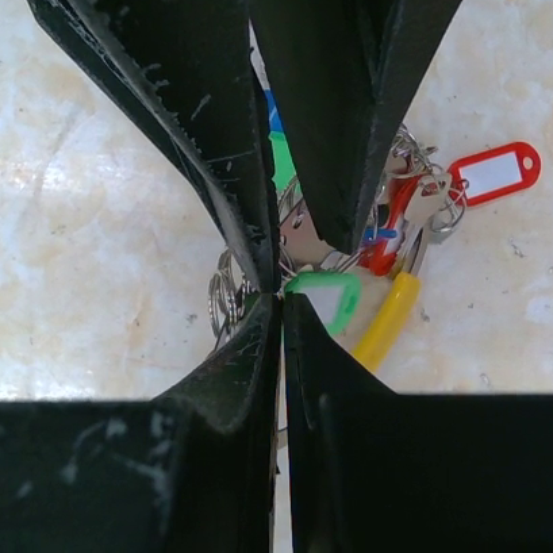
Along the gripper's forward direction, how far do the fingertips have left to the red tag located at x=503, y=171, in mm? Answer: 96
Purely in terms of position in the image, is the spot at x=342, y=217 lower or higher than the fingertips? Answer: higher
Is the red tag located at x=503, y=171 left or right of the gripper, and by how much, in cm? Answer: right: 10
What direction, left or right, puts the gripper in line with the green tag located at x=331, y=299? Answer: right
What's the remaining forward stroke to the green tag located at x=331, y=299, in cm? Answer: 2
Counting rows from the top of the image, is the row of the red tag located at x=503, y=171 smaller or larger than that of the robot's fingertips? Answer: smaller
